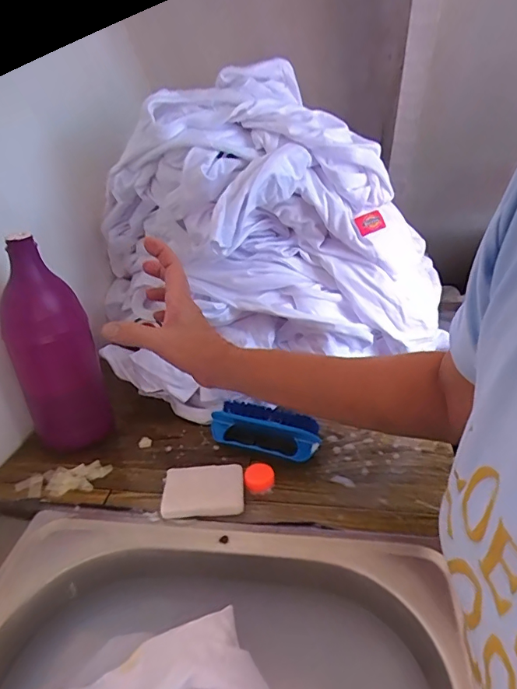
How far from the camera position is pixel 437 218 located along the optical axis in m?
0.986

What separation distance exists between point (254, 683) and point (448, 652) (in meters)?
0.141

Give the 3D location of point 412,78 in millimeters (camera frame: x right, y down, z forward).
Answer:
(235, -406, 733)

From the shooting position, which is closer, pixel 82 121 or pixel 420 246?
pixel 82 121

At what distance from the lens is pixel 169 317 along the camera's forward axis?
1.478 ft

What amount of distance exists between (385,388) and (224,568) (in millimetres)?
226

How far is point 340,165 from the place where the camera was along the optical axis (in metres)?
0.507

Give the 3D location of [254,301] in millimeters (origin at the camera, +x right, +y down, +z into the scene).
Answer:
(-5, -50, 554)

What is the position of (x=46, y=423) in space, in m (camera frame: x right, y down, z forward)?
(-0.250, 0.093, 0.564)

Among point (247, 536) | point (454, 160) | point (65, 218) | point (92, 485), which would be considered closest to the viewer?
point (247, 536)

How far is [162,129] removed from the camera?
541mm

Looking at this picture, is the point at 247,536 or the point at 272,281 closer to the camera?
the point at 247,536

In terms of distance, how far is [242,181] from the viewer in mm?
488

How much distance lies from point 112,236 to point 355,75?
1.858ft

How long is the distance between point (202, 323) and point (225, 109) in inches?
10.28

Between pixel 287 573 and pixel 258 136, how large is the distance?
1.454ft

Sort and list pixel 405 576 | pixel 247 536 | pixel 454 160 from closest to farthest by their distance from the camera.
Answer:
pixel 405 576 < pixel 247 536 < pixel 454 160

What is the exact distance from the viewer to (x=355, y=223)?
1.684ft

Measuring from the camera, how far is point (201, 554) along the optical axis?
0.446m

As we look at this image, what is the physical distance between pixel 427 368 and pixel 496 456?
21.2cm

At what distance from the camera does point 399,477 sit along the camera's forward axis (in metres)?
0.503

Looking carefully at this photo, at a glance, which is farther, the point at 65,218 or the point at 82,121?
the point at 65,218

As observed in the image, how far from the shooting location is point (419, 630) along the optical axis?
0.366 metres
